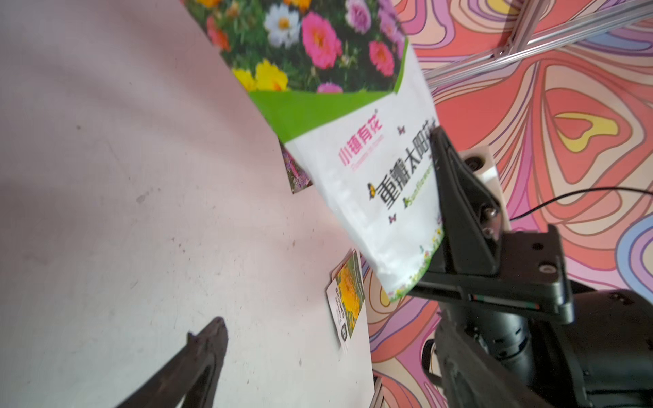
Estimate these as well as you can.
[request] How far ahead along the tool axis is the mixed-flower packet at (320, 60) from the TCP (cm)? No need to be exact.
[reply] 3 cm ahead.
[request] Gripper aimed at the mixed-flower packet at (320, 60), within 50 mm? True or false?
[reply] false
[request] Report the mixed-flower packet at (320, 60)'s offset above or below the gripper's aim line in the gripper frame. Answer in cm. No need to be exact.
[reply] Shift 9 cm up.
